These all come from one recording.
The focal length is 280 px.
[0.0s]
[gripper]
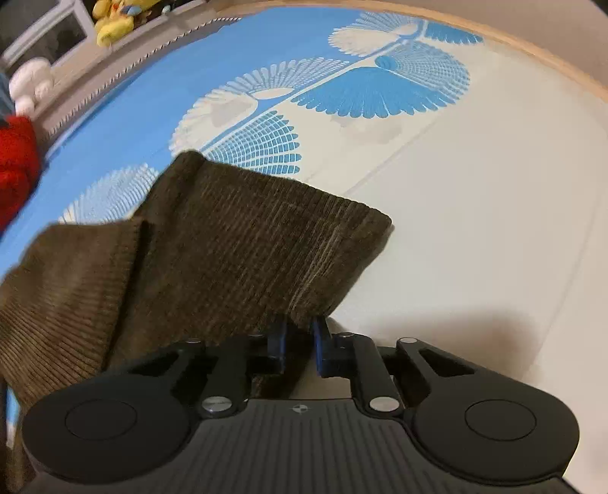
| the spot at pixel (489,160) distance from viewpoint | 176 mm |
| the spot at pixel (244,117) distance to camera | 282 mm |
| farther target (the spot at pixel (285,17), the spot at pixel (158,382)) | The spot at pixel (285,17) |
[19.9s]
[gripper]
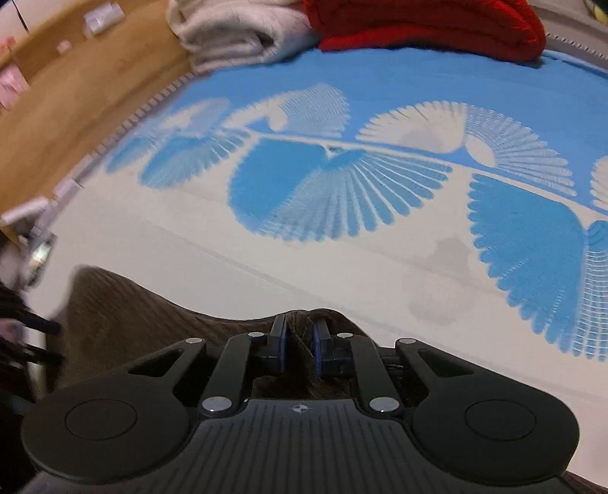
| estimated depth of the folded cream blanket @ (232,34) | 722 mm |
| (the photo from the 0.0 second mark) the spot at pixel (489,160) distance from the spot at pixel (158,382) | 239 mm |
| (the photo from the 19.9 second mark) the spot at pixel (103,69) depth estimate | 717 mm |
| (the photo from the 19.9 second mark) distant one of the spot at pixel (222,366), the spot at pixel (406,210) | The spot at pixel (406,210) |
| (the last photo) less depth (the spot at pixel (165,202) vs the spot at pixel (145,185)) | The spot at pixel (165,202) |
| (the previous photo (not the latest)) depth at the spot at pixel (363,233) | 161 mm |
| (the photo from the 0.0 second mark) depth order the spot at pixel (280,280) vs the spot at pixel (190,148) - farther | The spot at pixel (190,148) |
